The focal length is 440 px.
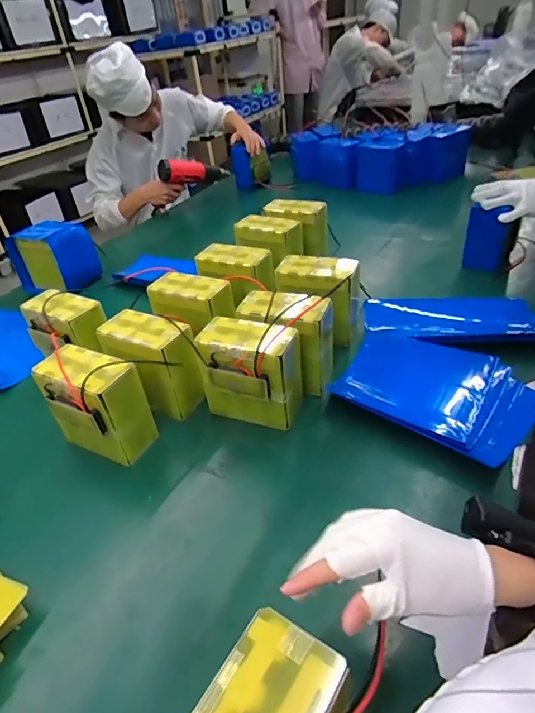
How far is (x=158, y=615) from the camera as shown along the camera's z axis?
47.5cm

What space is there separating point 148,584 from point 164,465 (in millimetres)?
184

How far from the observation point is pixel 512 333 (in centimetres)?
81.1

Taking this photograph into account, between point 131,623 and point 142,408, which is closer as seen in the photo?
point 131,623

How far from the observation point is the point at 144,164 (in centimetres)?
173.8

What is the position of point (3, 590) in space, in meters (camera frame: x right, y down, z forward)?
(-0.296, 0.261, 0.474)

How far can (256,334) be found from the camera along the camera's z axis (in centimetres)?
64.5

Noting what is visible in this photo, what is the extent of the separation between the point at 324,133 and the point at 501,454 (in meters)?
1.550

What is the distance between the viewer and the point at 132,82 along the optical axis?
1416mm

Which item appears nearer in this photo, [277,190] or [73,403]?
[73,403]

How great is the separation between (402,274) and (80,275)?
86.1cm

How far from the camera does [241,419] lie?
717 mm

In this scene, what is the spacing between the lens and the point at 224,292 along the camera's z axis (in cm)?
77.9

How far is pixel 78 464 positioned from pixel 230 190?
55.26 inches

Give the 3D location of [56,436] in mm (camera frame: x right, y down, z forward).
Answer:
(-348, 132, 708)

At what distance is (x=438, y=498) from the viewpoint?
0.558 meters

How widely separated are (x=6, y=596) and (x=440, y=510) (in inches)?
20.09

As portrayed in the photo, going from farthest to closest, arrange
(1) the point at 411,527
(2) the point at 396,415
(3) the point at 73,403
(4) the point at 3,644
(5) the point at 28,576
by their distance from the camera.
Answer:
(2) the point at 396,415 > (3) the point at 73,403 > (5) the point at 28,576 > (4) the point at 3,644 > (1) the point at 411,527

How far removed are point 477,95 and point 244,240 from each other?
1833 millimetres

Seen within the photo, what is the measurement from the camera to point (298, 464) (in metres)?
0.637

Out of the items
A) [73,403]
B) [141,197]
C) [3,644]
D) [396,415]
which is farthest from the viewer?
[141,197]

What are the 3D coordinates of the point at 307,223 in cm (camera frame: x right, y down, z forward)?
(9.5, -31.7, 106.0)

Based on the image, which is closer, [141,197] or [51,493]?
[51,493]
